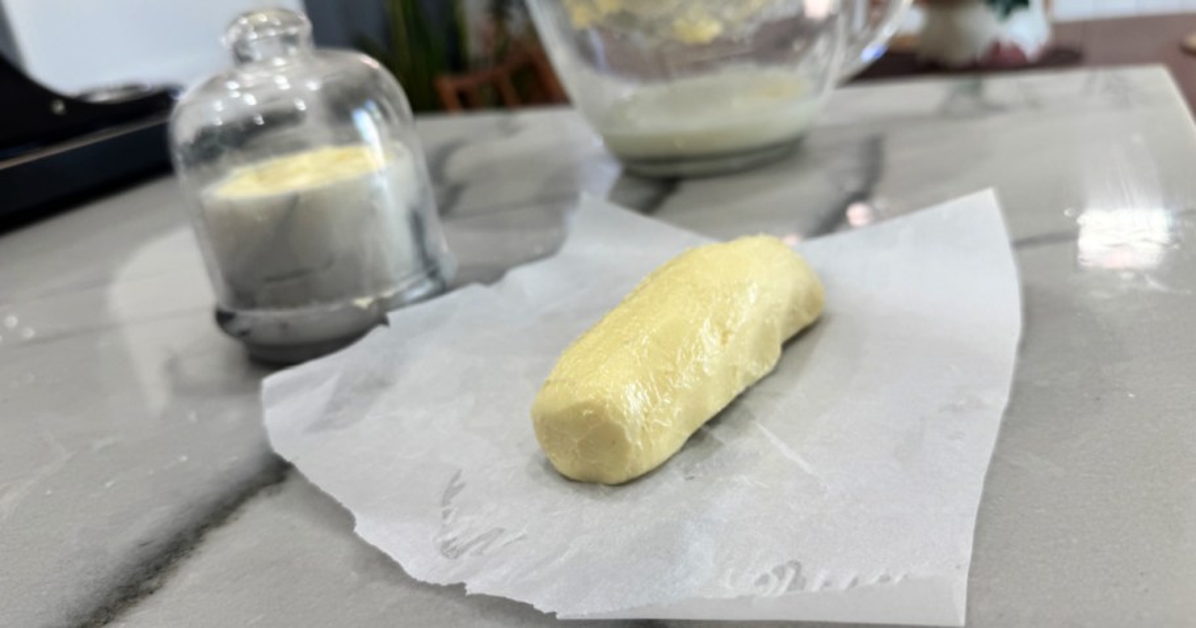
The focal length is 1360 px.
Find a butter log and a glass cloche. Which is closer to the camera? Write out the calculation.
Butter log: at (673, 357), depth ≈ 39.7 cm
Glass cloche: at (304, 190), depth ≈ 45.6 cm
Depths: 39.7 < 45.6
Answer: butter log
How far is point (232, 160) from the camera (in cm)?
48.9
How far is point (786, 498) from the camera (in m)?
0.362
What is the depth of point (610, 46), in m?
0.623
